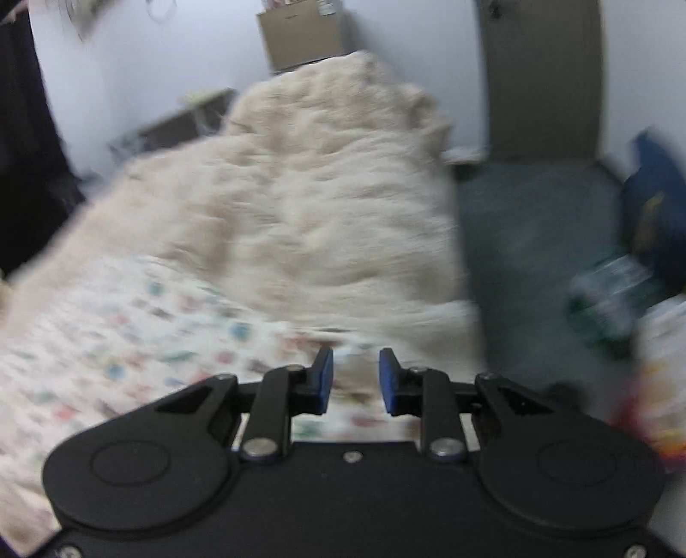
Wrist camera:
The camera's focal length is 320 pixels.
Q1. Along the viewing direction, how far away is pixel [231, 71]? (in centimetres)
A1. 163.5

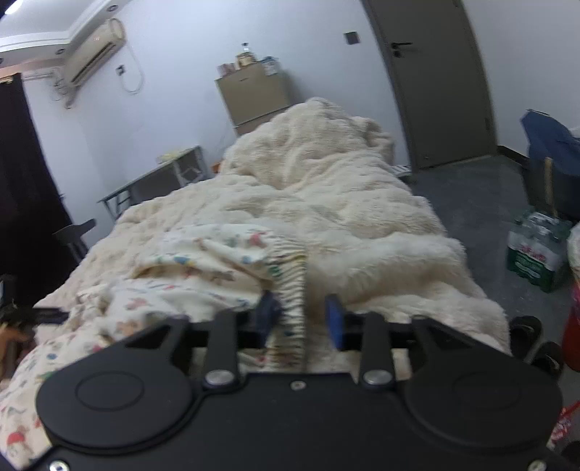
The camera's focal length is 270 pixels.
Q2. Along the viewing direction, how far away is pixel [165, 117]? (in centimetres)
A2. 185.5

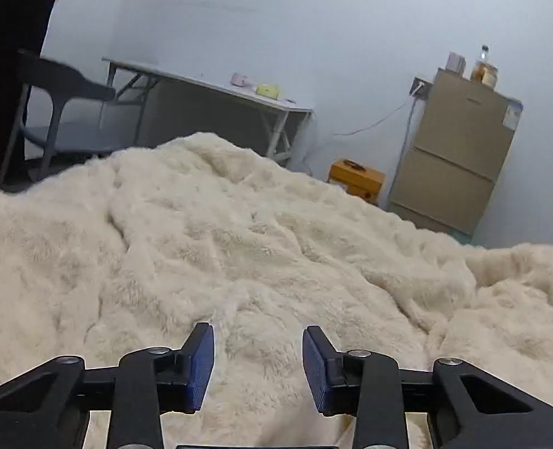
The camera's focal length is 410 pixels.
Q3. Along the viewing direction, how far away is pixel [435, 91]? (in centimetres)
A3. 144.8

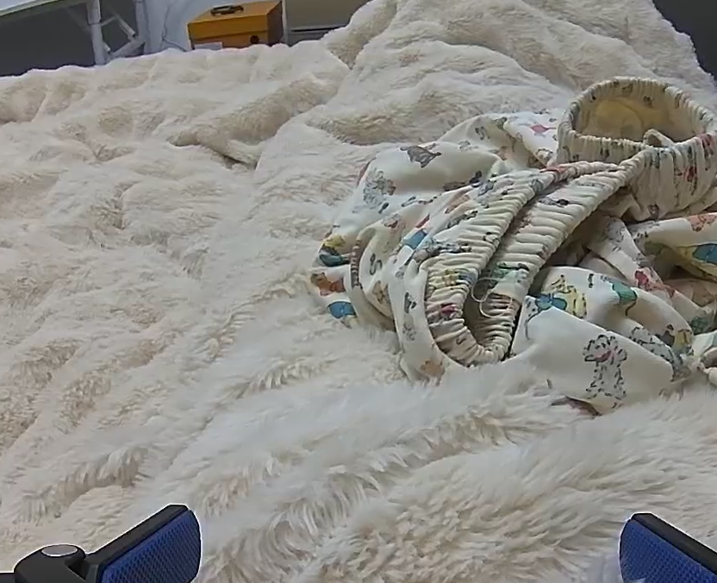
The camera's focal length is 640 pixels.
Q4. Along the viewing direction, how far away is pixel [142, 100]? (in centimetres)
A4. 87.5

